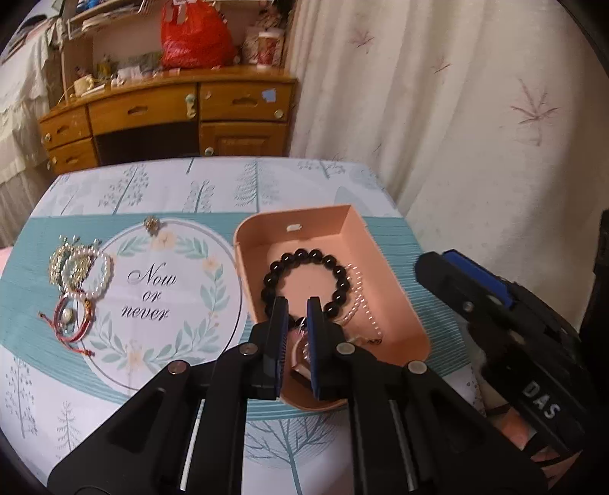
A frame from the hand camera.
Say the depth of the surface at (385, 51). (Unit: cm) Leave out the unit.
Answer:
34.1
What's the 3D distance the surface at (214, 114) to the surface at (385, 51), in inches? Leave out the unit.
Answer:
24.8
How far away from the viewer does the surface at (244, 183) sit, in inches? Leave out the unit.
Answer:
13.0
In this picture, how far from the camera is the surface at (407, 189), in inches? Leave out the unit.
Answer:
15.1
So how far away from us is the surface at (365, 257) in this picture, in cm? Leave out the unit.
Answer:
24.1
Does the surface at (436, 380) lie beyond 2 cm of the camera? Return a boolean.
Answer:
true
